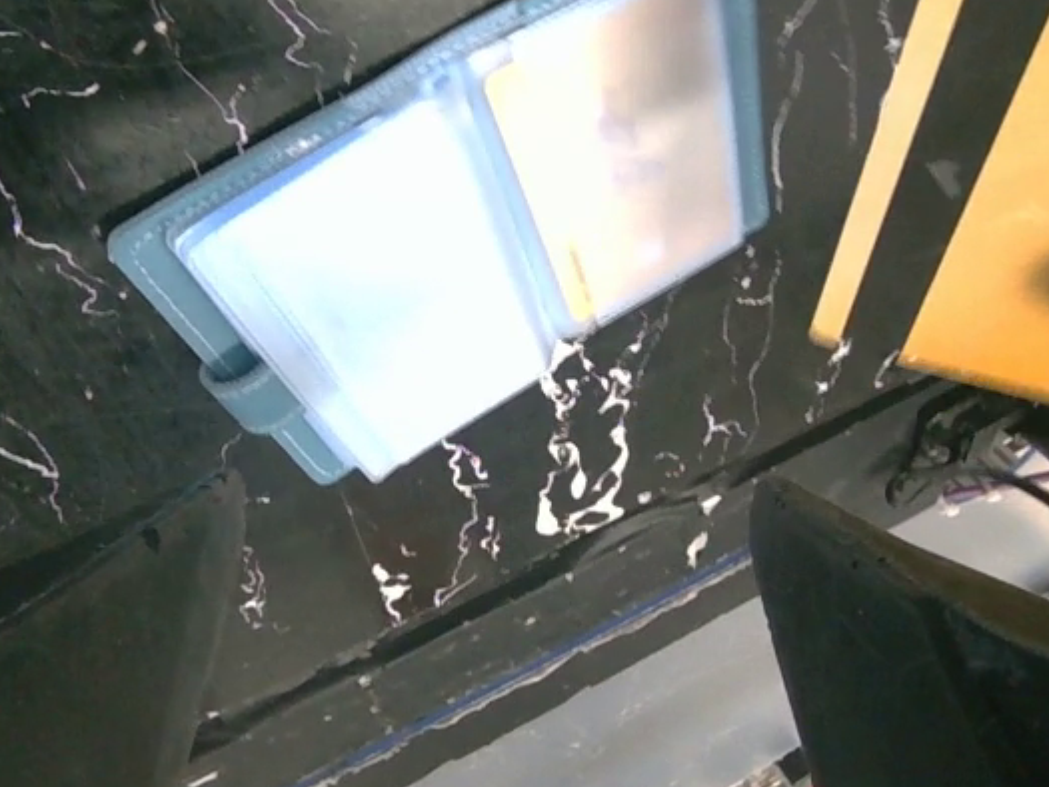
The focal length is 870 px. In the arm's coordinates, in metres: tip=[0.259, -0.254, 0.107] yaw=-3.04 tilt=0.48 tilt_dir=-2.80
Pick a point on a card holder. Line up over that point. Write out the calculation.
Card holder: pixel (376, 266)
Where the gripper would land: (346, 262)
Gap right in the picture ≈ 0.007 m
Gap up in the picture ≈ -0.004 m
Picture right, in the arm's axes = (cos(yaw), sin(yaw)) = (cos(-3.04), sin(-3.04)) = (-0.995, -0.101)
Picture up, in the arm's axes = (-sin(yaw), cos(yaw)) = (0.101, -0.995)
Move = gap right × picture right + gap up × picture up = 0.007 × (-0.995, -0.101) + (-0.004) × (0.101, -0.995) = (-0.007, 0.003) m
New position = tip + move = (0.259, -0.254) + (-0.007, 0.003) = (0.252, -0.251) m
Length of the move = √((-0.007)² + 0.003²) = 0.008 m
Lined up already (within 0.02 m)? 0.008 < 0.02, so yes
